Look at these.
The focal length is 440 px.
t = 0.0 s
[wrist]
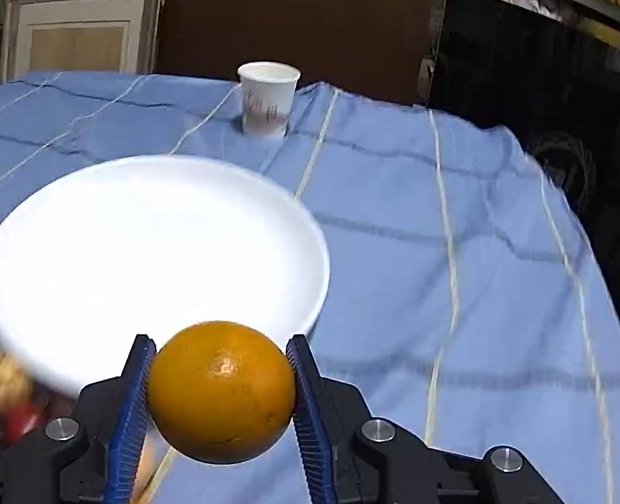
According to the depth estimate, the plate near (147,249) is 33.5 centimeters from the camera.
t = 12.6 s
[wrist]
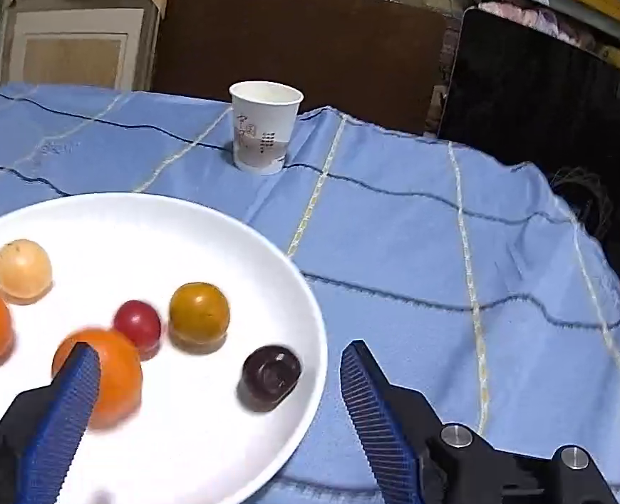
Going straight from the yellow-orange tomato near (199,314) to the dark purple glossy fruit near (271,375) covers 5.5 centimeters.
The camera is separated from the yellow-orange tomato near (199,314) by 23.8 centimeters.
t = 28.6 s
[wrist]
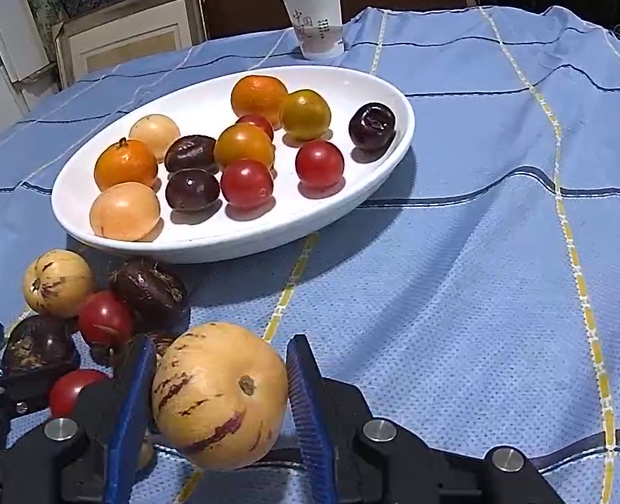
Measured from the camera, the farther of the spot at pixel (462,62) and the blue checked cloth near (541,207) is the spot at pixel (462,62).
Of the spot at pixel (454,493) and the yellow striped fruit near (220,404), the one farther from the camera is the yellow striped fruit near (220,404).
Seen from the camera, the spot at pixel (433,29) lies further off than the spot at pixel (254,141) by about 26.0 centimeters.
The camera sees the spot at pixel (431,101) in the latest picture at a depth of 35.7 centimeters.
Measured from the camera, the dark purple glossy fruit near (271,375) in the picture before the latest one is 21.8 centimeters away.
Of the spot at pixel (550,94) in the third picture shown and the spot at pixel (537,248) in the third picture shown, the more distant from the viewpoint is the spot at pixel (550,94) in the third picture shown.
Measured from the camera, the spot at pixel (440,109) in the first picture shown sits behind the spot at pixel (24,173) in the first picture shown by 82.4 centimeters.
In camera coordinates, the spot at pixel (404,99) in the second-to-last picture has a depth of 118.8 centimeters.
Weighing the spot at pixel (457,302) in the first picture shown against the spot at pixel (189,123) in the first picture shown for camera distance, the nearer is the spot at pixel (457,302) in the first picture shown.
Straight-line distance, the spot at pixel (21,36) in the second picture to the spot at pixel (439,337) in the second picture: 155.7 centimeters.
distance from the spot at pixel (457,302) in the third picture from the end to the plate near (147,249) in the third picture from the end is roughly 25.0 centimeters
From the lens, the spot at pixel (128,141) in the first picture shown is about 47.8 centimeters away.
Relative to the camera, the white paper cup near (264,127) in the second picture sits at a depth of 41.3 centimeters.
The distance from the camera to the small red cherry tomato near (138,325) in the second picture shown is 22.9 centimeters.
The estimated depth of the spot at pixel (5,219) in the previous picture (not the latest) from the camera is 26.0 centimeters.
